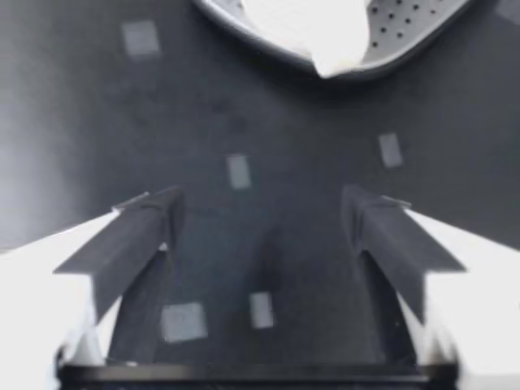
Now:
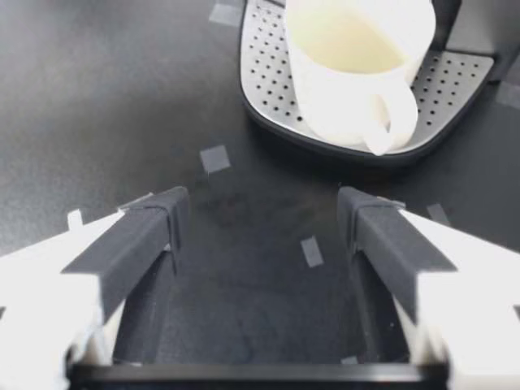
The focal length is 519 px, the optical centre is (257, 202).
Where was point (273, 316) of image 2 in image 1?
[184, 238]
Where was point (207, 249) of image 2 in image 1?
[120, 151]
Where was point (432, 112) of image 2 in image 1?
[408, 20]
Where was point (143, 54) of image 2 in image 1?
out of view
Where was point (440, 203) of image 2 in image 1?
[397, 132]
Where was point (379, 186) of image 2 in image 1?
[330, 101]
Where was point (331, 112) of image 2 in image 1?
[272, 10]
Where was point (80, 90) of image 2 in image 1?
out of view
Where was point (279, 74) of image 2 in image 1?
out of view
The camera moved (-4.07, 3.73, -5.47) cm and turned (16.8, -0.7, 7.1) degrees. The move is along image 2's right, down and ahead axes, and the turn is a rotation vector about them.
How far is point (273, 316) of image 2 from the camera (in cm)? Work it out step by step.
In image 1: (184, 238)
Lens distortion: small
Without the rotation = (184, 238) rotated by (-16.8, 0.7, -7.1) degrees = (201, 408)
Shift in y = 408 - 316 = 92 px
Pixels from centre = 408 - 202 = 206 px
Depth = (focal length × move down - pixels from centre × move ahead) / shift = (519 × 3.73 - 206 × (-5.47)) / 92 = (1935.87 - (-1126.82)) / 92 = 3062.69 / 92 = 33.3 cm
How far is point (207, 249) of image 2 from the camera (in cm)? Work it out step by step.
In image 1: (120, 151)
Lens distortion: small
Without the rotation = (120, 151) rotated by (-16.8, 0.7, -7.1) degrees = (128, 322)
Shift in x = 128 - 207 = -79 px
Pixels from centre = 128 - 257 = -129 px
Depth = (focal length × move right - pixels from centre × move ahead) / shift = (519 × (-4.07) - (-129) × (-5.47)) / (-79) = (-2112.33 - 705.63) / (-79) = -2817.96 / (-79) = 35.7 cm
